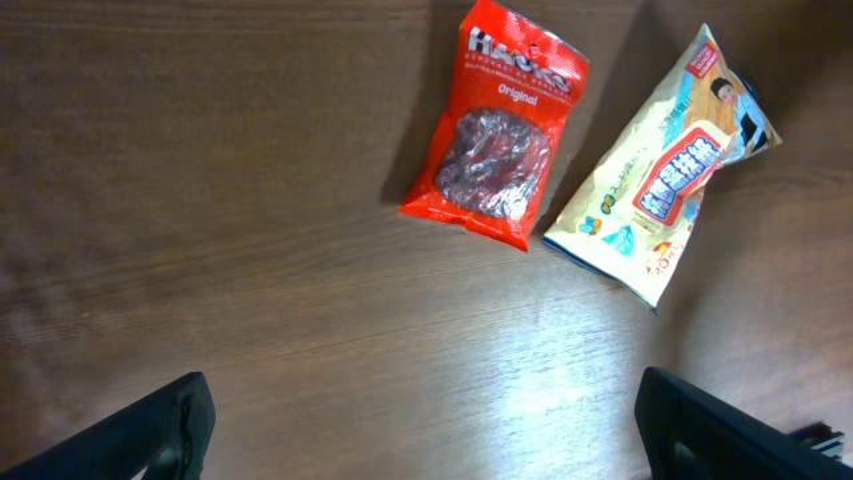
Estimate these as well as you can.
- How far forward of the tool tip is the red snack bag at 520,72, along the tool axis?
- That'd be 26.4 cm.
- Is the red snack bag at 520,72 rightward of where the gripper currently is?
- Yes.
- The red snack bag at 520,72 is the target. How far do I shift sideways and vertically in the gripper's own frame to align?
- You'd move 6.7 cm right and 4.4 cm up.
